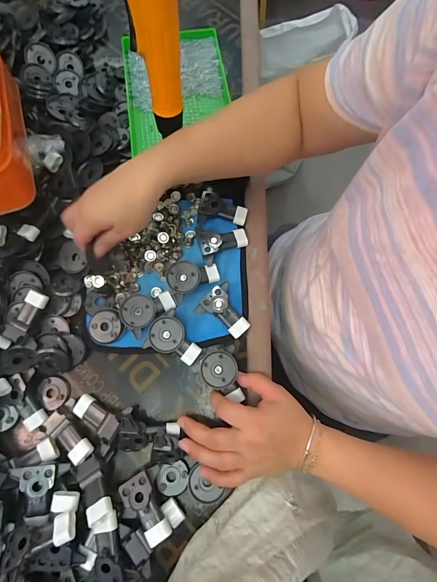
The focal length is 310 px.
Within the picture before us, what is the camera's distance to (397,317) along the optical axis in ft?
0.864

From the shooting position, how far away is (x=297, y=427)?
0.324 metres

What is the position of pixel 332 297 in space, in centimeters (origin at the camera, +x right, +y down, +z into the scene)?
(13.1, 0.8, 35.4)

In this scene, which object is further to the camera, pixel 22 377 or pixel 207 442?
pixel 22 377

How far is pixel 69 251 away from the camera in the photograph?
402 millimetres

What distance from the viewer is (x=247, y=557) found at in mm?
270

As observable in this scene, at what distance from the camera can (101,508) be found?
29.8 cm

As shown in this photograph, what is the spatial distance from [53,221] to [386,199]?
376mm

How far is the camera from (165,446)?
319 mm

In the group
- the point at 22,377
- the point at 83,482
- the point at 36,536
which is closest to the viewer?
the point at 36,536

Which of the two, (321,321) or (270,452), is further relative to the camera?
(321,321)

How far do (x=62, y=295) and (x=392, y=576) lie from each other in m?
0.647

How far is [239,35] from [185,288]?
18.97 inches

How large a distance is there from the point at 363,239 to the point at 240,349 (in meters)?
0.190

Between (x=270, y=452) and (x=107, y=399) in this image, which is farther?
(x=107, y=399)

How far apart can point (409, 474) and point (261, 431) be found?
5.88 inches

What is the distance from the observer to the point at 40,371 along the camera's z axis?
14.28 inches

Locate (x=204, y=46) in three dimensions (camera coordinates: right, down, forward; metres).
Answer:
(-0.023, -0.390, 0.495)

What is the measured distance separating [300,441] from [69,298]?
322 mm

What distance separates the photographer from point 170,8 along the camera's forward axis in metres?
0.245

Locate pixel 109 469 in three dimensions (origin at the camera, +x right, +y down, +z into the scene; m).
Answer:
(-0.123, 0.201, 0.337)

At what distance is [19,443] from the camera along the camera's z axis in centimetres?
35.5

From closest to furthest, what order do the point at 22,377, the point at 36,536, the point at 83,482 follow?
the point at 36,536 < the point at 83,482 < the point at 22,377
